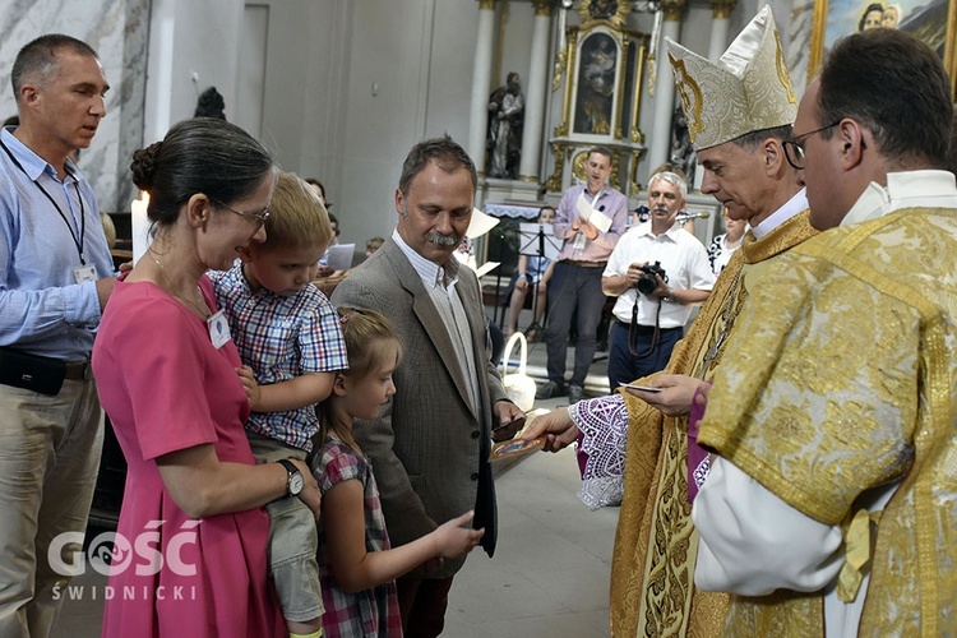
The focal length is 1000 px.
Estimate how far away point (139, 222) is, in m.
2.54
